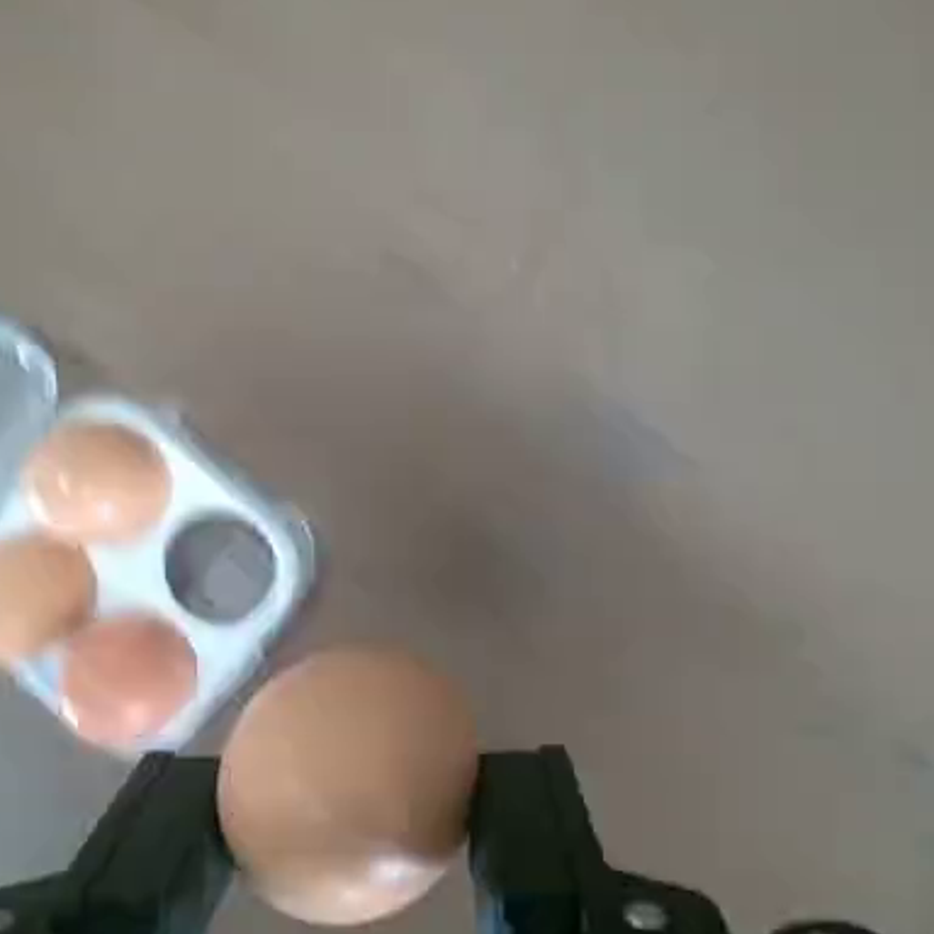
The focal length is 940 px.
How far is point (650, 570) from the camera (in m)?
0.33
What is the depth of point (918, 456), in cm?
31.3
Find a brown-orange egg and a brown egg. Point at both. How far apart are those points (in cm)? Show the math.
Brown-orange egg: pixel (23, 592), depth ≈ 31.2 cm
Brown egg: pixel (351, 760), depth ≈ 12.4 cm
Difference across the image ≈ 12.2 cm
Depth difference = 31.2 - 12.4 = 18.8 cm
Total distance = √(difference across the image² + depth difference²) = √(12.2² + 18.8²) = 22.4 cm
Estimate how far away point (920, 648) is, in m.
0.32
